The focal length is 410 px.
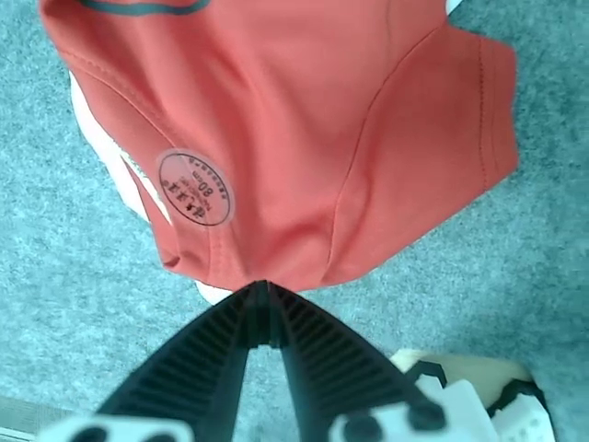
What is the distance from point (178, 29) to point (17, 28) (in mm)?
108

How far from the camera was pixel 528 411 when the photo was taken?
0.756ft

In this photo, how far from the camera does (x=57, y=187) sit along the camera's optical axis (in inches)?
9.13

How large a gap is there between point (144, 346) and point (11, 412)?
0.109m

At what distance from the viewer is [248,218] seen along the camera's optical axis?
178 mm

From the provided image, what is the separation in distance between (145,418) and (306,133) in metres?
0.131

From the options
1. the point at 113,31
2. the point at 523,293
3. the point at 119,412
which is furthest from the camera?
the point at 523,293

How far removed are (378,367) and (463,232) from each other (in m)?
0.147

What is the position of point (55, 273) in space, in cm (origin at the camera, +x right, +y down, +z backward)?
(-14.1, 3.1, -24.6)

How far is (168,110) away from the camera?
16.6 cm

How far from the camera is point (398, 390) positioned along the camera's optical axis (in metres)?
0.084

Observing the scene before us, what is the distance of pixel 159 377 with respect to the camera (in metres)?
0.089

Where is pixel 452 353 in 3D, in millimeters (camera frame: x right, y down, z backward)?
(89, 74, -235)

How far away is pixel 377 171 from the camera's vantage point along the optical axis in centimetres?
19.6

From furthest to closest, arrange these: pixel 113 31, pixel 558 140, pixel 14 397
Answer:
pixel 14 397, pixel 558 140, pixel 113 31

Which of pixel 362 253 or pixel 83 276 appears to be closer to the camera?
pixel 362 253

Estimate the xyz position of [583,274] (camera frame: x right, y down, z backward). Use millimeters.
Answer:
(152, 28, -218)

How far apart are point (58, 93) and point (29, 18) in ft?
0.123

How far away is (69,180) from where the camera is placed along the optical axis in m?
0.230

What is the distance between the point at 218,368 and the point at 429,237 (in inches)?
6.13

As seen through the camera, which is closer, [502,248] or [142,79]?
[142,79]

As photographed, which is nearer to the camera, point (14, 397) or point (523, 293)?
point (523, 293)

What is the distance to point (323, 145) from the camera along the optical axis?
0.184 metres
